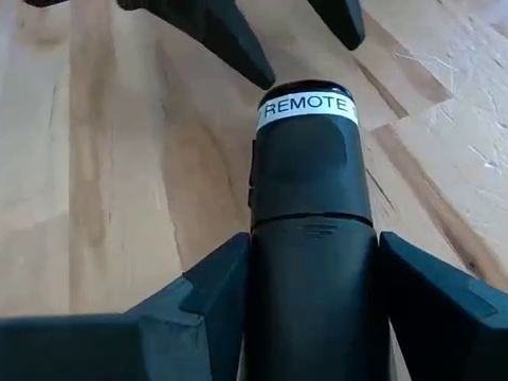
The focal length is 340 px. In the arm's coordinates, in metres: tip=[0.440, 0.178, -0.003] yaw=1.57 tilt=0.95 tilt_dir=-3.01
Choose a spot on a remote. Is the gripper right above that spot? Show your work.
Remote: at (306, 191)
Where the gripper would land: (324, 250)
Gap right in the image ≈ -0.003 m
Gap up in the image ≈ 0.013 m
Image right, in the arm's axes = (cos(yaw), sin(yaw)) = (cos(1.57), sin(1.57)) = (0.001, 1.000)
Image up, in the arm's axes = (-sin(yaw), cos(yaw)) = (-1.000, 0.001)
Move = gap right · image right + gap up · image up = -0.003 · (0.001, 1.000) + 0.013 · (-1.000, 0.001) = (-0.013, -0.003) m
New position = tip + move = (0.440, 0.178) + (-0.013, -0.003) = (0.427, 0.175) m
Distance to move = √((-0.013)² + (-0.003)²) = 0.013 m
Lined up (within 0.02 m)? 0.013 < 0.02, so yes
